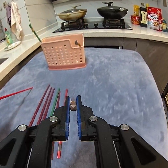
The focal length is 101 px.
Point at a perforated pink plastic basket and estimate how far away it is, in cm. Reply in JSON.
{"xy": [64, 56], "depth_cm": 43.0}
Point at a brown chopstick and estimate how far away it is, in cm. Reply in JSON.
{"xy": [73, 106], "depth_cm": 11.5}
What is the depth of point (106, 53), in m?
0.54
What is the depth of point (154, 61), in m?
0.70
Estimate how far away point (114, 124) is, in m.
0.23
